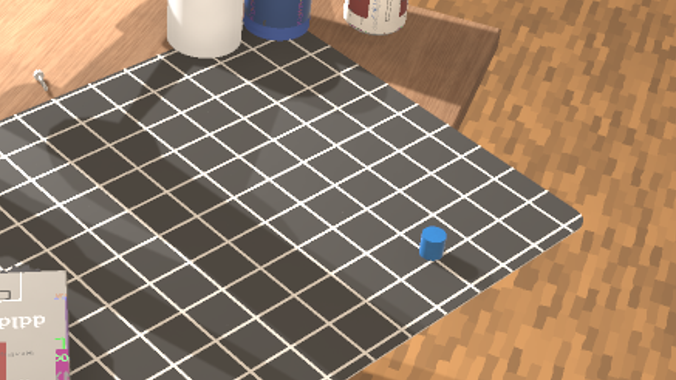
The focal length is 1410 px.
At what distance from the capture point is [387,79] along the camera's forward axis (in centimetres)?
141.2

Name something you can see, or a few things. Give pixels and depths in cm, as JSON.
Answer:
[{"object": "mug", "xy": [204, 8], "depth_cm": 136.9}]

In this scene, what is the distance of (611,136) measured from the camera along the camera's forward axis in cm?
244.8

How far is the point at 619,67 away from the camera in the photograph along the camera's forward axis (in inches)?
103.18

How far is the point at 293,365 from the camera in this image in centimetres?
109.4
